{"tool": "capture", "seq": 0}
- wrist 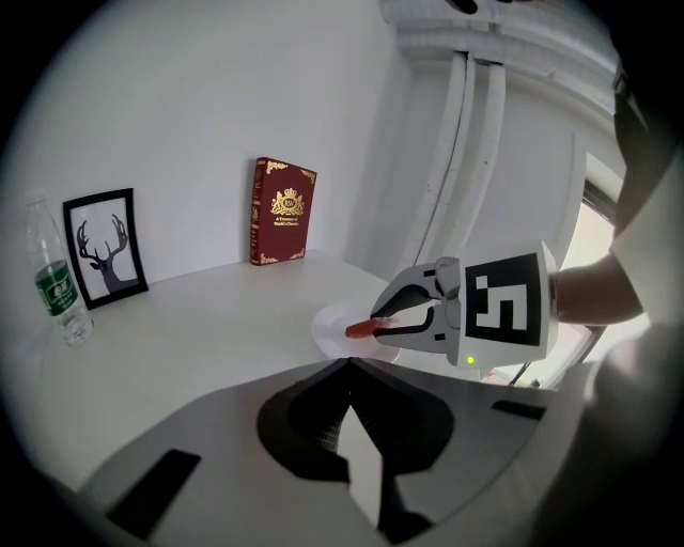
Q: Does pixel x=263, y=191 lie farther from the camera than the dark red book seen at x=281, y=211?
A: nope
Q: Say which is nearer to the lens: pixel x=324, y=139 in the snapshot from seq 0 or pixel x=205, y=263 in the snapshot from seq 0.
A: pixel x=205, y=263 in the snapshot from seq 0
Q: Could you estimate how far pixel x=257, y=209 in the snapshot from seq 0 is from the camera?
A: about 34.6 cm
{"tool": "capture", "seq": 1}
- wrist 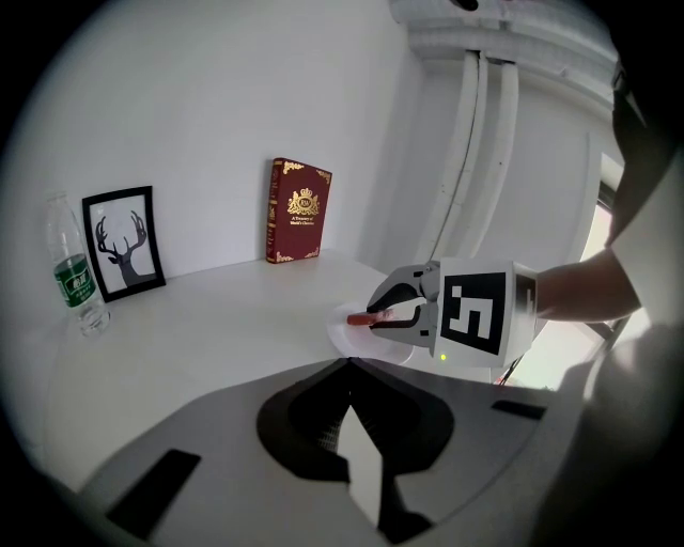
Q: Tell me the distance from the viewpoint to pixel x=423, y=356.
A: about 23.5 cm
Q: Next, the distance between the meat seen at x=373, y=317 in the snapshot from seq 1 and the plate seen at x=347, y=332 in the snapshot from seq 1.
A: about 5.7 cm
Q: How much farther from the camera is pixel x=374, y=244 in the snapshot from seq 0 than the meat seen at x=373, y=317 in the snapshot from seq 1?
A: 79.0 cm
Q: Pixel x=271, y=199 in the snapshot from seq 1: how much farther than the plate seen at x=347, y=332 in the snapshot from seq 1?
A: about 10.2 cm
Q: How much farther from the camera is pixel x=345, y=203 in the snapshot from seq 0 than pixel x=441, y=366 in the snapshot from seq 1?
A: 44.0 cm
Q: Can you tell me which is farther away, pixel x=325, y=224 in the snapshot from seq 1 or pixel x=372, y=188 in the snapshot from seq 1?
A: pixel x=372, y=188 in the snapshot from seq 1
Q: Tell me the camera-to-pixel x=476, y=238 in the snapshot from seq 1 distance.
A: about 57.2 cm
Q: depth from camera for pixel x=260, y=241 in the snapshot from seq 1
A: about 41.1 cm
